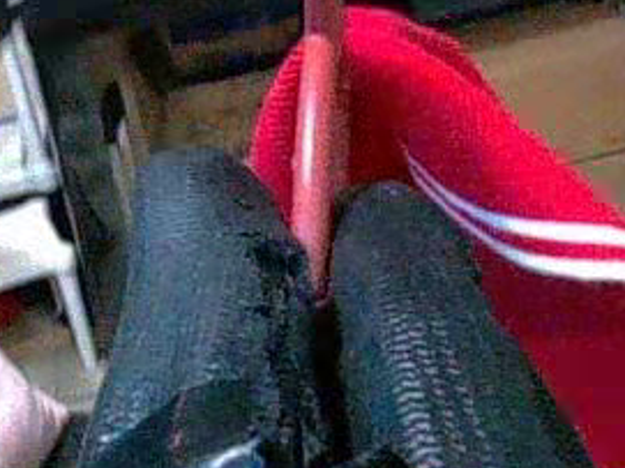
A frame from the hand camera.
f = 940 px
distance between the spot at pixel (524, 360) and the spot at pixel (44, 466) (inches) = 37.3
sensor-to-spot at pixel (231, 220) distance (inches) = 3.0
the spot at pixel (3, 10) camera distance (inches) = 12.7
